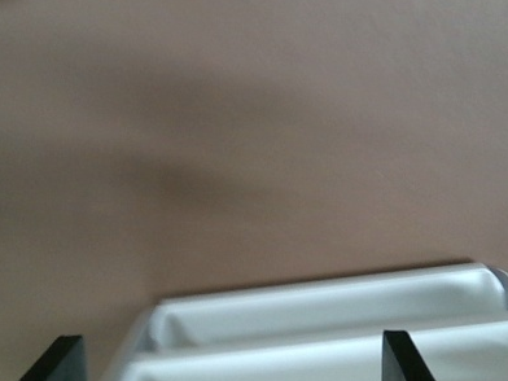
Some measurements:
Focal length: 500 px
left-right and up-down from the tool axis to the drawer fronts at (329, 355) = 4.9 cm to the right and 7.9 cm down
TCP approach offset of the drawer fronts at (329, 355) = 14.7 cm
